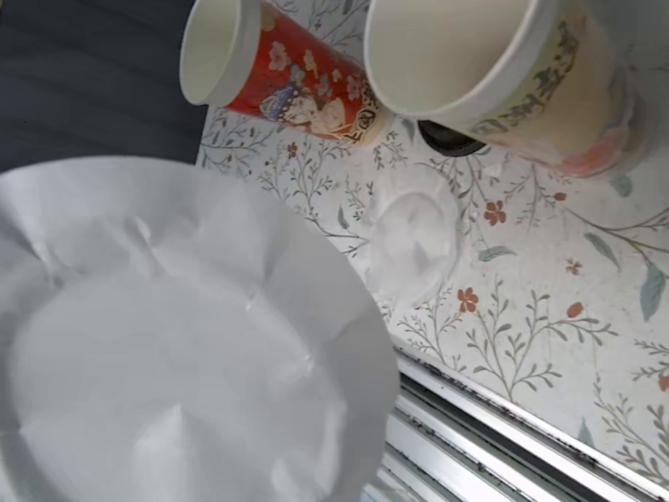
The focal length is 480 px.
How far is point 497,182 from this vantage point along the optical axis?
355 mm

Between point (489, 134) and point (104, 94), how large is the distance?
64.7cm

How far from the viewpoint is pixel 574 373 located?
294 mm

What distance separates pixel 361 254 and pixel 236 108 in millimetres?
164

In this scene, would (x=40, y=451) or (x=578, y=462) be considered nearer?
(x=40, y=451)

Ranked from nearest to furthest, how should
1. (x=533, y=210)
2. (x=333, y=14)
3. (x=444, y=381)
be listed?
(x=533, y=210), (x=444, y=381), (x=333, y=14)

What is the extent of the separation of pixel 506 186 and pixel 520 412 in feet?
0.490

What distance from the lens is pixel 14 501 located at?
4.57 inches

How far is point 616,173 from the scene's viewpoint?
0.921ft

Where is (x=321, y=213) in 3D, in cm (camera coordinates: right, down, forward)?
(-1.2, -3.5, 50.7)

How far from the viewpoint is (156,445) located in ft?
0.398

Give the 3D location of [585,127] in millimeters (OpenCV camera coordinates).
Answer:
(120, -55, 226)

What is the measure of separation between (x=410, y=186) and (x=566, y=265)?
0.151 metres

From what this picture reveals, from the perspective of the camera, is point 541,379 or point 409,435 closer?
point 541,379

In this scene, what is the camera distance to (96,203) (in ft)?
0.337

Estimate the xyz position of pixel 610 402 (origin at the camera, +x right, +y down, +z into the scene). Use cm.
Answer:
(16.5, 8.4, 27.6)

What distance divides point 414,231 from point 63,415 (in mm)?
321

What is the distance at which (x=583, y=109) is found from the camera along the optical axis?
21.4cm

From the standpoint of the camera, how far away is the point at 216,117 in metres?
0.719

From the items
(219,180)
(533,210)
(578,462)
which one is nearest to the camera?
(219,180)

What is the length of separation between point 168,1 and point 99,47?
0.117m

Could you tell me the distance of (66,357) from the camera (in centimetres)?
11.8

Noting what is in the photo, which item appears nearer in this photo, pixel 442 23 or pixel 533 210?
pixel 442 23
